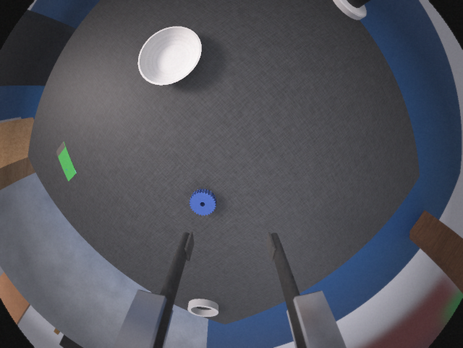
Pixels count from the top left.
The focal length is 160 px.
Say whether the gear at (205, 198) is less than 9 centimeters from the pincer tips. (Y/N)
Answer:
N
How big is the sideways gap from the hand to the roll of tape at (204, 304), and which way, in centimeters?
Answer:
It's 7.8 centimeters to the left.
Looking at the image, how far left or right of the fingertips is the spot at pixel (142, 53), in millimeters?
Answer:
Maybe 134 millimeters to the left.
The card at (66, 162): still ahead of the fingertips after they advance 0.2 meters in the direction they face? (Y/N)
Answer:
N
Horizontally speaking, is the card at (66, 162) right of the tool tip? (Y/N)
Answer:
N
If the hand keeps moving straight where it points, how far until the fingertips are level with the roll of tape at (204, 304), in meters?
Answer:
Something like 0.131 meters.
